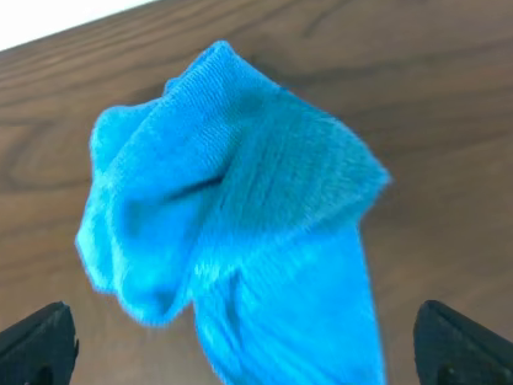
What's the camera's distance to the cloth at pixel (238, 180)? (Unit: millimetres)

187 millimetres.

